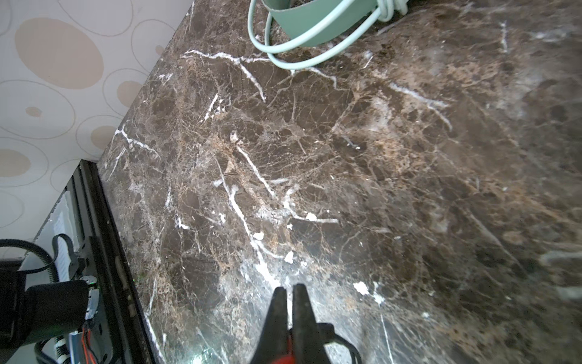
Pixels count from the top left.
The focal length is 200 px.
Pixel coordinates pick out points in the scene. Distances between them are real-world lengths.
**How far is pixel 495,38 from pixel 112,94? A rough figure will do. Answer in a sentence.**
Going straight from pixel 495,38 to pixel 112,94 covers 61cm.

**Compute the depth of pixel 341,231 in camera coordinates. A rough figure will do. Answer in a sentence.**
Pixel 341,231 lies at roughly 17cm from the camera.

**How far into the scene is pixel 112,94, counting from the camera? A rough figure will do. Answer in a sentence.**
Pixel 112,94 lies at roughly 44cm from the camera.

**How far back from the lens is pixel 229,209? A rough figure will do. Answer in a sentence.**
From the viewpoint of this photo, pixel 229,209 is 23cm away.

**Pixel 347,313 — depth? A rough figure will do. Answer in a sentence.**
Pixel 347,313 lies at roughly 15cm from the camera.

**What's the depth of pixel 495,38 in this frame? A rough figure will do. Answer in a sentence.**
From where the picture was taken, pixel 495,38 is about 15cm away.

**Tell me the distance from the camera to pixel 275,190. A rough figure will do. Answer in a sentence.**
Measured from the camera, pixel 275,190 is 21cm away.

